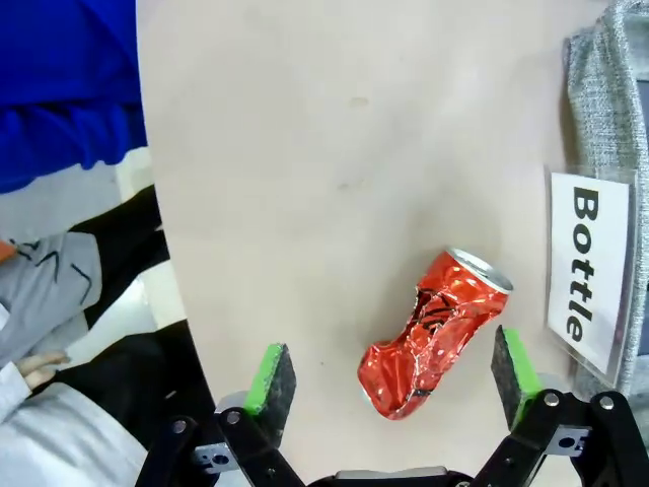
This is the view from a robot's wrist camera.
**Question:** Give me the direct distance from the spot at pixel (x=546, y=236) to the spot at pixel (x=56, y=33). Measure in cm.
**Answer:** 46.6cm.

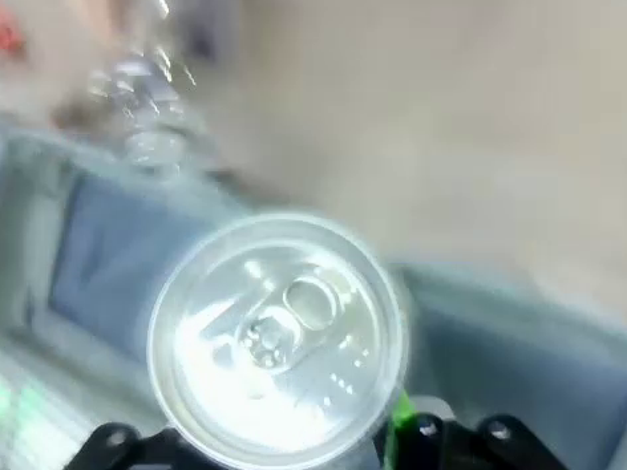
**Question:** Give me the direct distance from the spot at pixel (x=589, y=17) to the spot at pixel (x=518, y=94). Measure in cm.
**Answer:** 10.9cm.

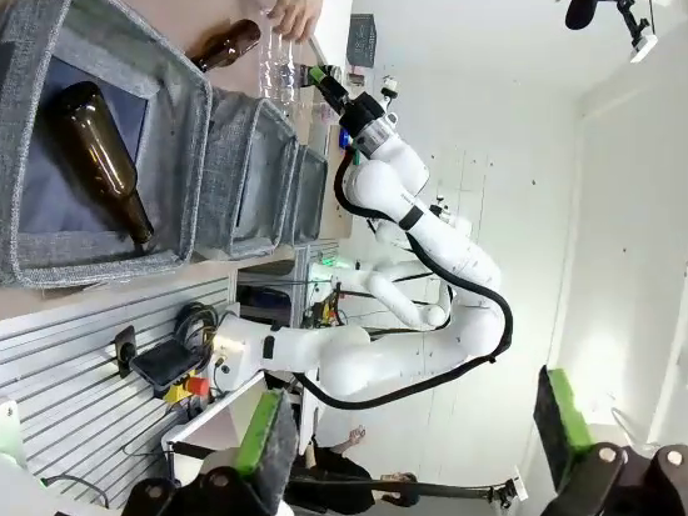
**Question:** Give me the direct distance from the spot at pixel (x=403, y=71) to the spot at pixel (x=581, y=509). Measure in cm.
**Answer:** 345.3cm.

